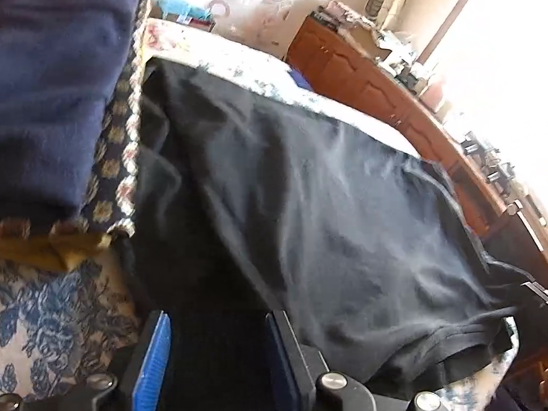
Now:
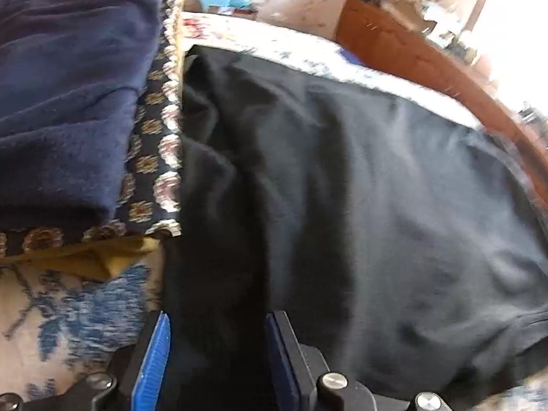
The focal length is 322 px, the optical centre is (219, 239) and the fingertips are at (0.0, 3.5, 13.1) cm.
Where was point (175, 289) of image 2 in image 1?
[131, 286]
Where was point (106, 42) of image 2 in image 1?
[84, 49]
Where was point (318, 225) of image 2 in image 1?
[256, 235]
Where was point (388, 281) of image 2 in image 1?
[318, 288]
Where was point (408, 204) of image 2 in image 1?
[341, 222]
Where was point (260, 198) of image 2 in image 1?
[205, 207]
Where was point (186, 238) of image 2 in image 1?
[137, 239]
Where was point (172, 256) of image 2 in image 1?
[126, 255]
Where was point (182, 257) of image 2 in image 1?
[135, 257]
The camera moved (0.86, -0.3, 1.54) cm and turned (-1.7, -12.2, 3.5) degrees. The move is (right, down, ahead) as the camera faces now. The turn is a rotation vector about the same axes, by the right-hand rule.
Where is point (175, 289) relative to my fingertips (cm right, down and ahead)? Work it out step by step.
Same point in image 1: (131, 286)
Lens distortion: too large to triangulate
Depth by eye ~ 13.8 cm
Right of the camera = (x - centre x) * depth / focal length = (175 - 219) * 13.8 / 322 = -1.9 cm
Down from the camera = (y - centre y) * depth / focal length = (289 - 239) * 13.8 / 322 = 2.1 cm
From the fingertips = (right, down, depth) - fingertips = (-1.9, 2.1, 13.8) - (0.0, 3.5, 13.1) = (-1.9, -1.4, 0.7) cm
Between the fingers? maybe
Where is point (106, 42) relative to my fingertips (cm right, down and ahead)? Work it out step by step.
Same point in image 1: (84, 49)
Lens distortion: too large to triangulate
Depth by eye ~ 13.7 cm
Right of the camera ~ -5.9 cm
Down from the camera ~ -10.2 cm
From the fingertips = (right, down, depth) - fingertips = (-5.9, -10.2, 13.7) - (0.0, 3.5, 13.1) = (-5.9, -13.7, 0.6) cm
Between the fingers? no
